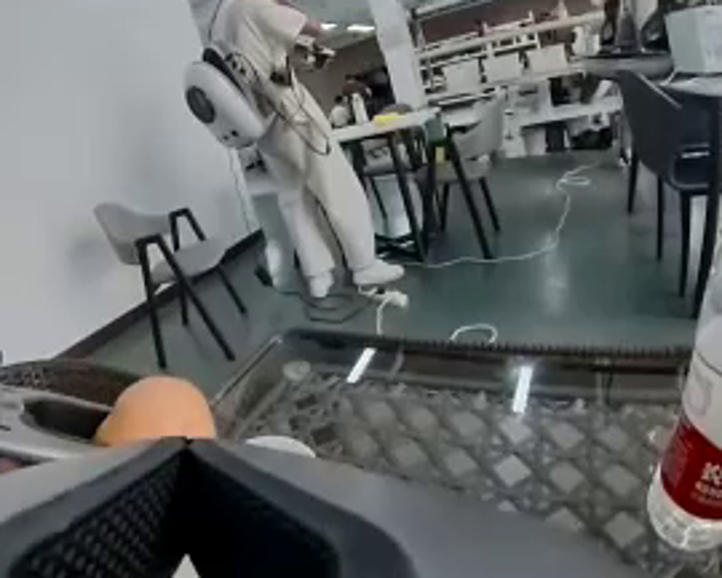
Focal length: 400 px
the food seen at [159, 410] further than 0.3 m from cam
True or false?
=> False
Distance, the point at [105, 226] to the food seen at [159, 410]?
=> About 1.5 m
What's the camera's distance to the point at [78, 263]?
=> About 1.6 m
